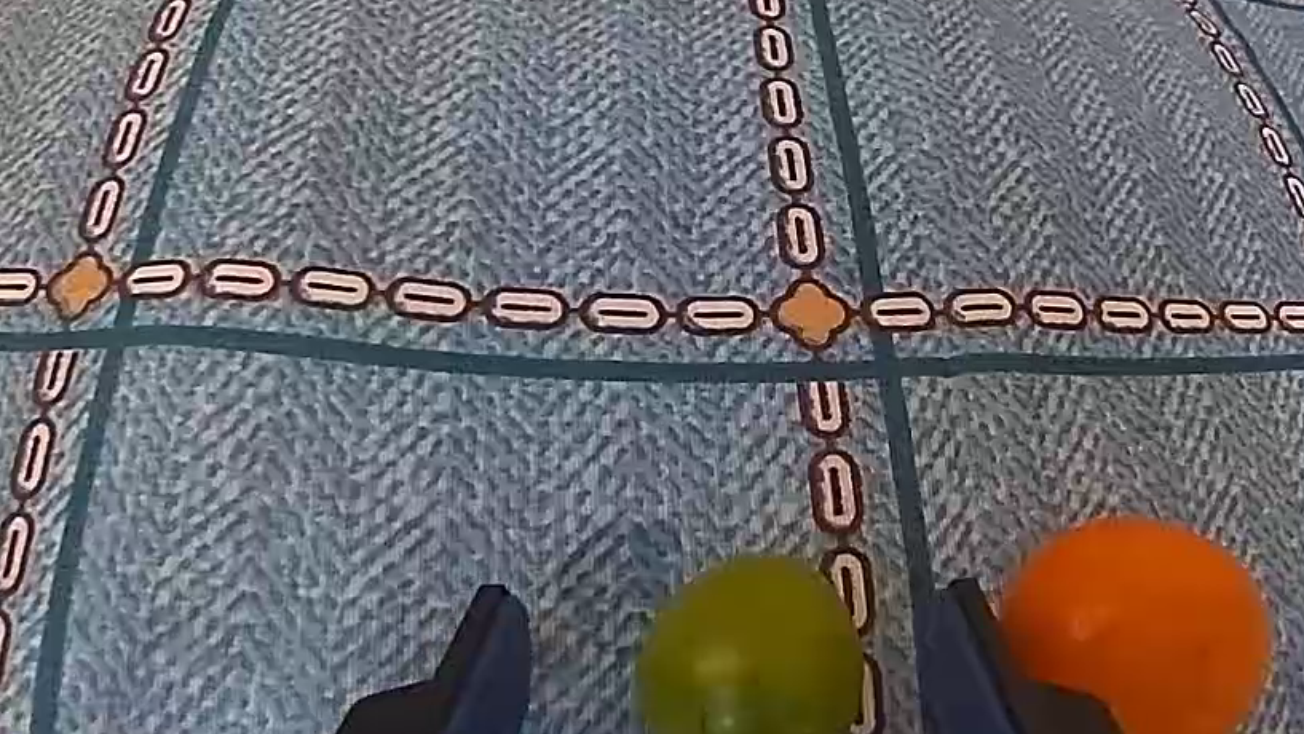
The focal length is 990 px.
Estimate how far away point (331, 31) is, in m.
0.179
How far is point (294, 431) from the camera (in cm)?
13.6
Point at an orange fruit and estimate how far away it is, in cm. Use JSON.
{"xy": [1138, 632], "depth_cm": 11.6}
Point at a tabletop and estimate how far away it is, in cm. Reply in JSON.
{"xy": [452, 131], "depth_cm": 17.2}
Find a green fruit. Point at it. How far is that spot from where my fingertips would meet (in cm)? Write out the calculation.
Where the fingertips would meet: at (725, 611), depth: about 13.1 cm
Green fruit: at (749, 683), depth: about 10.9 cm
Ahead = object depth - fingertip depth = 10.9 - 13.1 = -2.2 cm
Right of the fingertips: about 0.3 cm
Down from the fingertips: about 0.3 cm
Distance = sqrt(ahead^2 + right^2 + down^2) = sqrt((-2.2)^2 + 0.3^2 + 0.3^2) = 2.2 cm
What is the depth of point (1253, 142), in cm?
21.3
